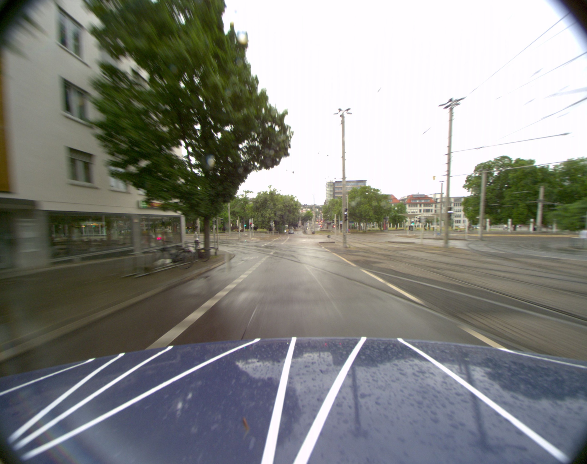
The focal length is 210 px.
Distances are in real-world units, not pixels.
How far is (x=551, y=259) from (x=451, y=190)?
7.57 meters

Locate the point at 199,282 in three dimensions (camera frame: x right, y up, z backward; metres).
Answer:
(-3.33, -1.69, -7.20)

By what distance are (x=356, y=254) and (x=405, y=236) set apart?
33.2 metres

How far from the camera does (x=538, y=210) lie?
53.3m

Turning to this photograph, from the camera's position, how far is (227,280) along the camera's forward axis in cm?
742

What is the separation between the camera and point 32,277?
753 centimetres

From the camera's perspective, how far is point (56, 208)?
9258mm

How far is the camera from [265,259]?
12202mm

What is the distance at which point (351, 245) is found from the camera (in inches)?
835

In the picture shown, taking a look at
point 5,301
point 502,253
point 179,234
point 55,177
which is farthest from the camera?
point 179,234

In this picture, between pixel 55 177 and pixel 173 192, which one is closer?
pixel 173 192

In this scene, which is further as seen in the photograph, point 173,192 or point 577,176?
point 577,176

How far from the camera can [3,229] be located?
7.89m

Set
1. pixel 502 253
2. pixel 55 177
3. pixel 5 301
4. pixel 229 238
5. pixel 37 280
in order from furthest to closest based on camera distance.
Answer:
1. pixel 229 238
2. pixel 502 253
3. pixel 55 177
4. pixel 37 280
5. pixel 5 301

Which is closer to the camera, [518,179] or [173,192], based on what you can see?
[173,192]

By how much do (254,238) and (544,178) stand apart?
7863 cm

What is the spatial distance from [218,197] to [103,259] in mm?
7168

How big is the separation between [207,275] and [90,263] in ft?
24.1

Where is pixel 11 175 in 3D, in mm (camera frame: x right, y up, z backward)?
(-10778, 2227, -7838)

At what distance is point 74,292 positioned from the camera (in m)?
5.62

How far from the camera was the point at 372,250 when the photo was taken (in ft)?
49.6

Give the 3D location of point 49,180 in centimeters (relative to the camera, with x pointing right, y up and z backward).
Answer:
(-1070, 237, -901)

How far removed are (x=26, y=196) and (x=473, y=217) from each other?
291ft
